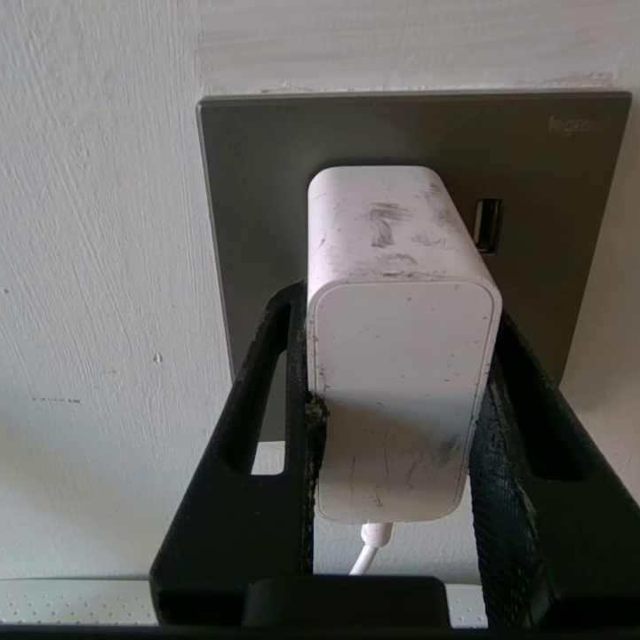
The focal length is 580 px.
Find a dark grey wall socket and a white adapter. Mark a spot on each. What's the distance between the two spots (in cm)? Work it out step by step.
Dark grey wall socket: pixel (404, 133), depth ≈ 11.6 cm
White adapter: pixel (400, 356), depth ≈ 9.4 cm
Difference in the image plane ≈ 4.4 cm
Depth difference = 11.6 - 9.4 = 2.2 cm
Straight-line distance = √(difference in the image plane² + depth difference²) = √(4.4² + 2.2²) = 4.9 cm
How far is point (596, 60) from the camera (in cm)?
11.7
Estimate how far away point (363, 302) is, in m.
0.09
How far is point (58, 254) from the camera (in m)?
0.14
